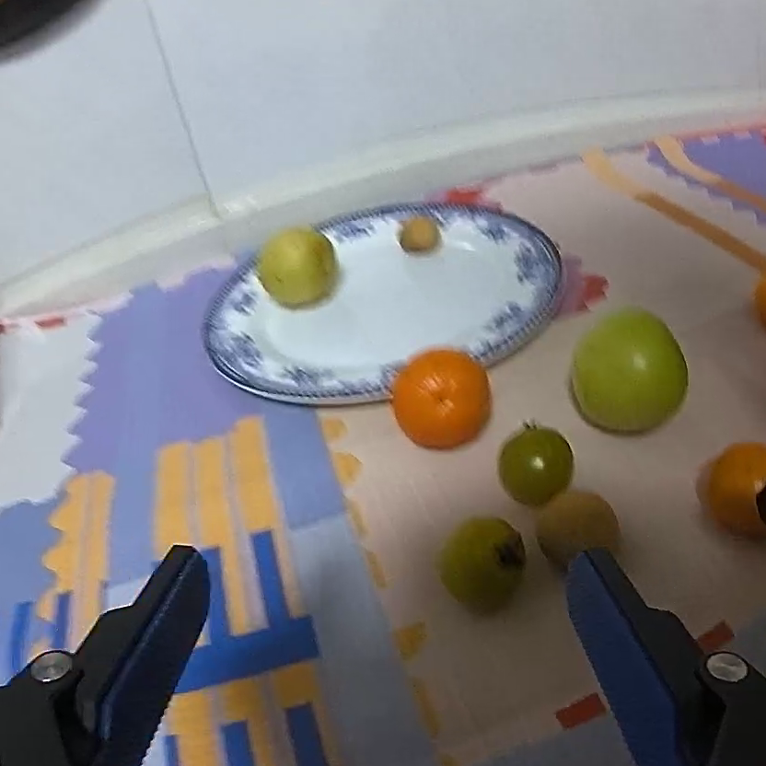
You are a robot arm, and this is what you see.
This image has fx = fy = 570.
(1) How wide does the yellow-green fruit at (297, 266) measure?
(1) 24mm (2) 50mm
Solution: 2
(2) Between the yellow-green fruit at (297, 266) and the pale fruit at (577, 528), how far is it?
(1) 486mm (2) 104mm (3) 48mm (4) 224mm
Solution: 4
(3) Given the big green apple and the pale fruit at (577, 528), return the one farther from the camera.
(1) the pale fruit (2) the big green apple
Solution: 2
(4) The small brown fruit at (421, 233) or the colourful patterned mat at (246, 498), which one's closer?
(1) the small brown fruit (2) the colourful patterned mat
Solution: 2
